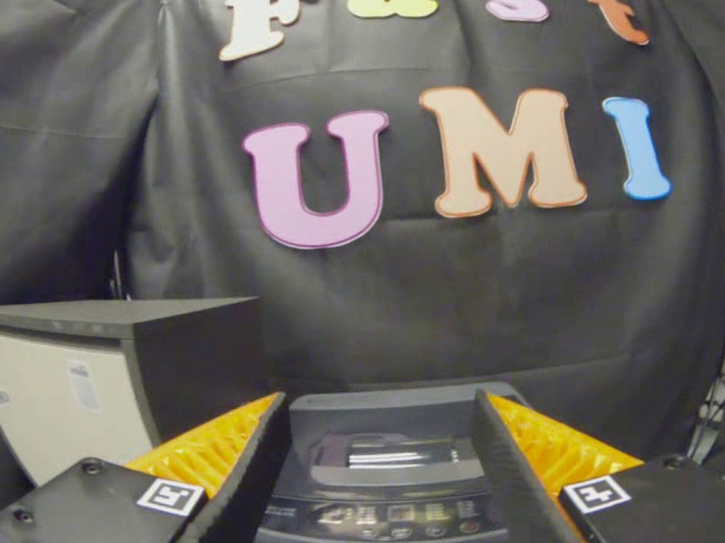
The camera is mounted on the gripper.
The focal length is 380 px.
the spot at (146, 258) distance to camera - 0.765m
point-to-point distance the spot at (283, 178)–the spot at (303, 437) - 0.558m
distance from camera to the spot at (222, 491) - 0.076m
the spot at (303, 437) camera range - 0.503m
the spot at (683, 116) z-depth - 0.622m
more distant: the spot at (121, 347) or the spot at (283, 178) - The spot at (283, 178)
